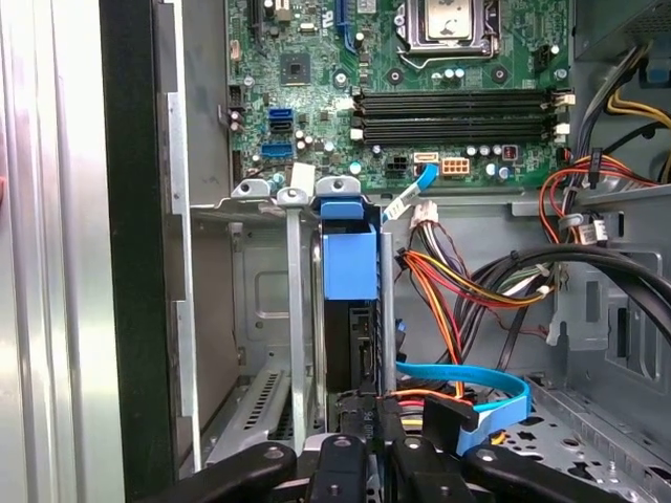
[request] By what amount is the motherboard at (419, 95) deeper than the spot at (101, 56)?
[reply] 151 millimetres
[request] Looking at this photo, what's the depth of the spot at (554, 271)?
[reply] 270 millimetres
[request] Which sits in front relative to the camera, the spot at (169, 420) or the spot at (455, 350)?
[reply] the spot at (169, 420)
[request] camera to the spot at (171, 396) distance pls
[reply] 153 millimetres
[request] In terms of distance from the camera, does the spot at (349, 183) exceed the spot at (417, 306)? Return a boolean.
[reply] false
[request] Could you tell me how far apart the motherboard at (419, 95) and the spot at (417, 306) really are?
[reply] 157 millimetres
